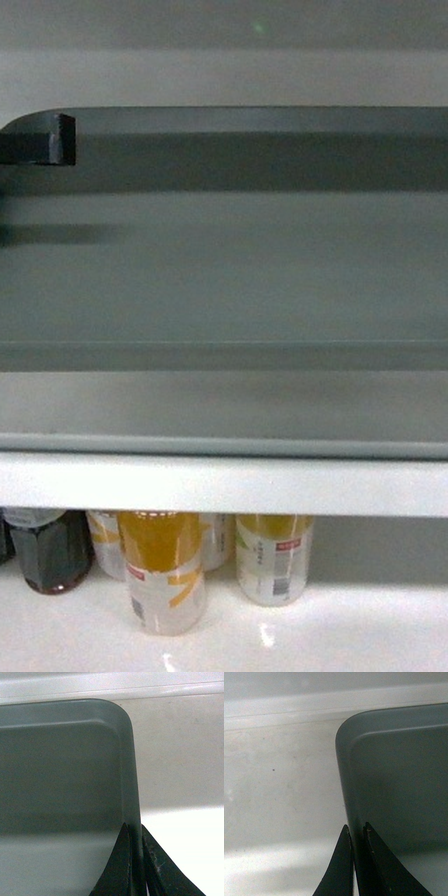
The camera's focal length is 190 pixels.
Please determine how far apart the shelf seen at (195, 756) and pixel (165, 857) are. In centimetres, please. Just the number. 22.0
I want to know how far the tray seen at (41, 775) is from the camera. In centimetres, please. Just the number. 13.0
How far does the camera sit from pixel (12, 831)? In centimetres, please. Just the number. 10.9
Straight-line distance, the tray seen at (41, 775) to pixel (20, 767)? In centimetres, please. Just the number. 1.9
